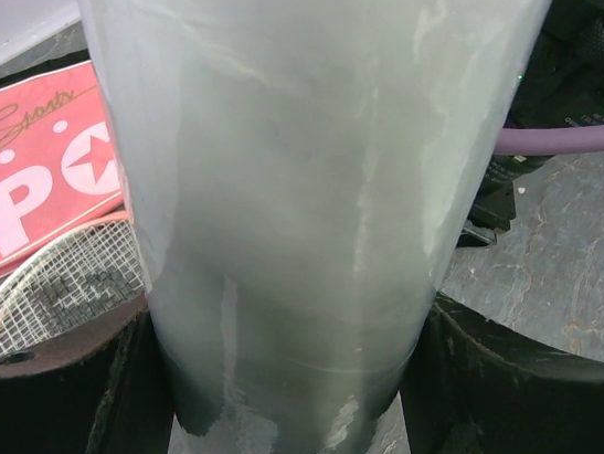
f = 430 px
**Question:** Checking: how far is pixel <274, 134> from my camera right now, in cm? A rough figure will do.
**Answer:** 6 centimetres.

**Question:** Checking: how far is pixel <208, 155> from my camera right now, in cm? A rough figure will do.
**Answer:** 6 centimetres.

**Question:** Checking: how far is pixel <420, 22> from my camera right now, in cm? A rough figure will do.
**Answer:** 5 centimetres.

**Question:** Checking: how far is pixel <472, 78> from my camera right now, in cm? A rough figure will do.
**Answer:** 6 centimetres.

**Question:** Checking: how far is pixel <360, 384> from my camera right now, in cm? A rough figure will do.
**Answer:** 9 centimetres.

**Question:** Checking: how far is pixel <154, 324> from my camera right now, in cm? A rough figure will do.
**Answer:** 10 centimetres.

